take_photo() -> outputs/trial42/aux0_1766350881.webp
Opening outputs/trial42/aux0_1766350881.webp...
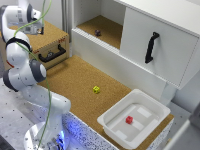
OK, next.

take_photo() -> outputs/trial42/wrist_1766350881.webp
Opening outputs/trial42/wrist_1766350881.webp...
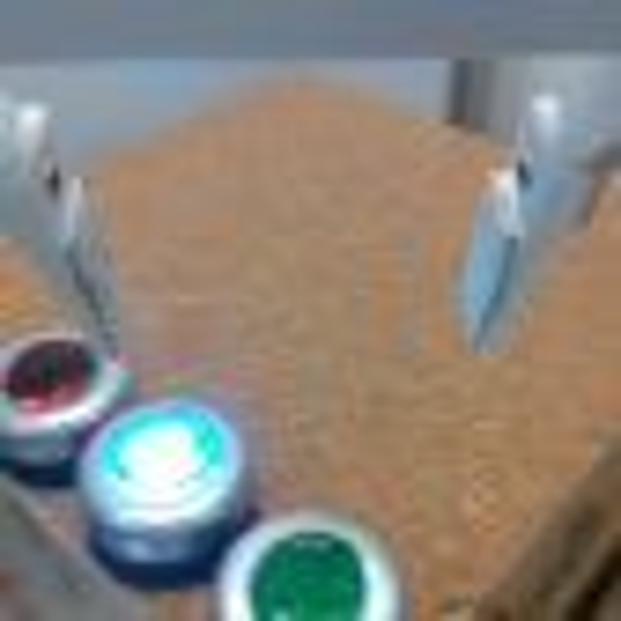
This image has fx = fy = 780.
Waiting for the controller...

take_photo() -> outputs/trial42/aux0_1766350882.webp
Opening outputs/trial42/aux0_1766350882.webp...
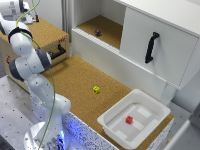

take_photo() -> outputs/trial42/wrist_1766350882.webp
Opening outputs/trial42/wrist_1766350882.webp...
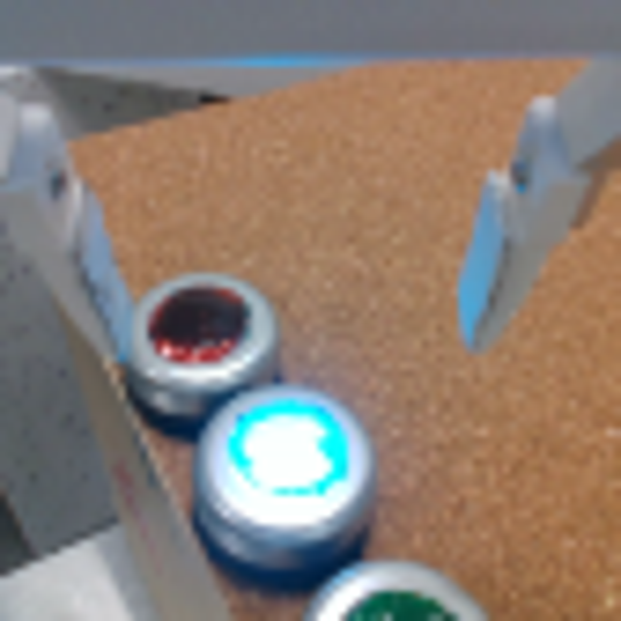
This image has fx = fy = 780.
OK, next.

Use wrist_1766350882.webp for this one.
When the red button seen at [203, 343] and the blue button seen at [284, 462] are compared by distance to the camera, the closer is the blue button.
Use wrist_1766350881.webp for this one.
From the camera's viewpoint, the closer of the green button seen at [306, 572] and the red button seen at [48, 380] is the green button.
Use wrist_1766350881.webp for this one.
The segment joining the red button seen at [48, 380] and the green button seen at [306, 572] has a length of 14.9 cm.
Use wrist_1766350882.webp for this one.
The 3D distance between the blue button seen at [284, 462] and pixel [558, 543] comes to 11.5 cm.
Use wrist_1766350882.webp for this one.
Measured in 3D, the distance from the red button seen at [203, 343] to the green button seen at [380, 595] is 12.5 cm.
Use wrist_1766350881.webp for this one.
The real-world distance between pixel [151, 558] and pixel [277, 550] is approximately 5.1 cm.
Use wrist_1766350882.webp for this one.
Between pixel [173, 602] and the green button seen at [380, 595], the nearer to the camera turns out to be the green button seen at [380, 595].
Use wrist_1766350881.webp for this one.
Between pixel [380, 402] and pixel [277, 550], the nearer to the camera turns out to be pixel [277, 550].
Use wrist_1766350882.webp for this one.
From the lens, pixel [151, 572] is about 58.8 cm away.
